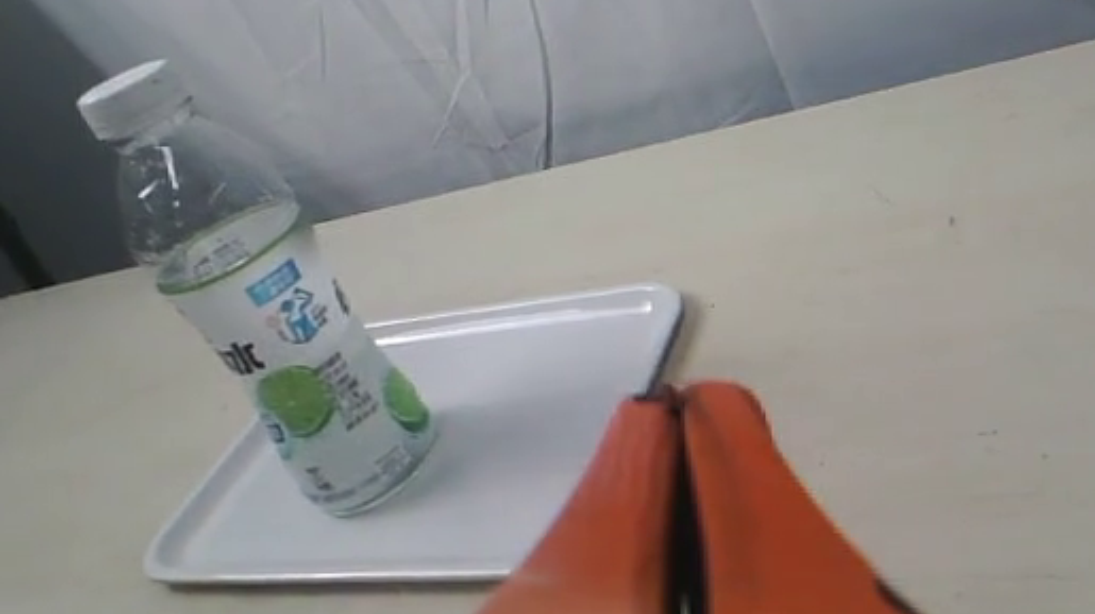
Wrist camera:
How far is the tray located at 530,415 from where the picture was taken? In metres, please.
0.534 metres
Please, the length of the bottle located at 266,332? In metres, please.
0.228 metres
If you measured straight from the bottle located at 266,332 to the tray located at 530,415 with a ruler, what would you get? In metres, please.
0.136 metres
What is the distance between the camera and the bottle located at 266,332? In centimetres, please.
46.7 centimetres
